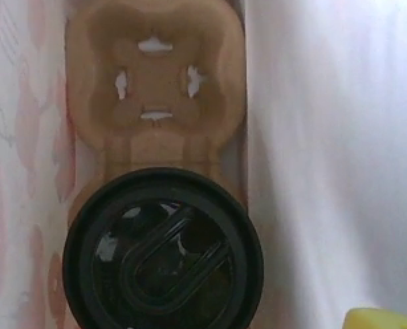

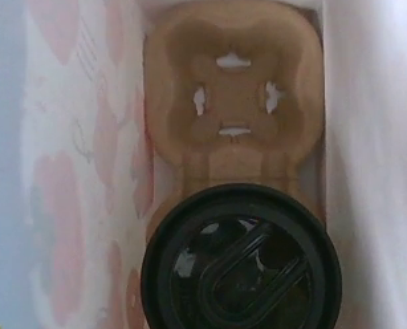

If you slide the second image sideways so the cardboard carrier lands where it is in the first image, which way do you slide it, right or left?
Left

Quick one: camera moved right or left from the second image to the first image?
Right

